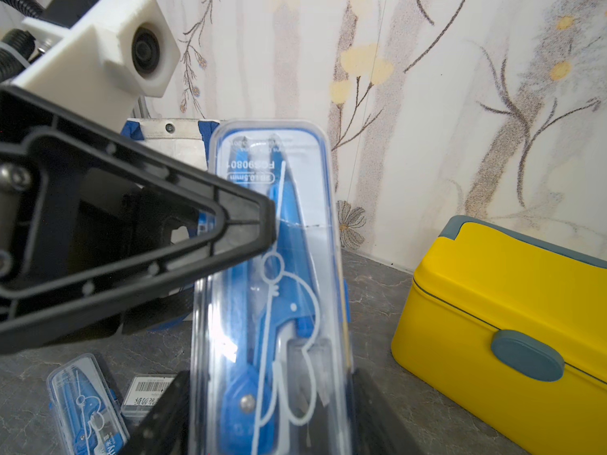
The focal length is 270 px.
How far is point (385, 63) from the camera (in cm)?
42.9
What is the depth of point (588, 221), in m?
0.363
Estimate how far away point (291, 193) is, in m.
0.104
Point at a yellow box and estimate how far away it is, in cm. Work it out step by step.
Location: (494, 281)
Opposite edges: (508, 438), (569, 250)
Apparent size = √((569 − 508)² + (438 − 250)²) = 198 px
True size ≈ 19.6 cm
Depth = focal length × true size ÷ apparent size = 270 × 19.6 ÷ 198 = 26.7 cm
